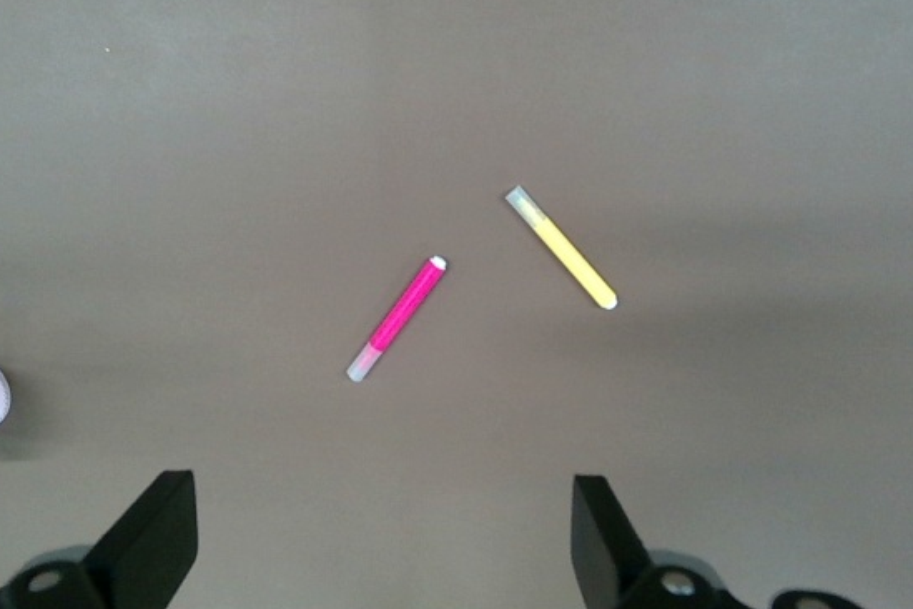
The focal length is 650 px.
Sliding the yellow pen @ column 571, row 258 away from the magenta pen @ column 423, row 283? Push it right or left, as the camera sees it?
right

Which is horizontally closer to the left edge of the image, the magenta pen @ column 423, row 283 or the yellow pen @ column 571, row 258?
the magenta pen

